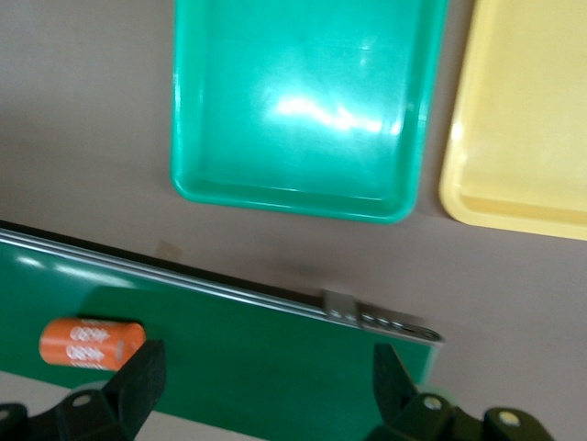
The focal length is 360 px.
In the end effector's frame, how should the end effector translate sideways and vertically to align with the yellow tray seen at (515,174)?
Shift 24cm to the right and 9cm up.
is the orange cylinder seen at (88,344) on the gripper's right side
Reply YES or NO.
NO.
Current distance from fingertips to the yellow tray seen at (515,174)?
approx 32cm
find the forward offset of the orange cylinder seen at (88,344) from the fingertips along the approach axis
Around 16cm to go.
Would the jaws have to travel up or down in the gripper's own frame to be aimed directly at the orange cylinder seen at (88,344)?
You'd move down.
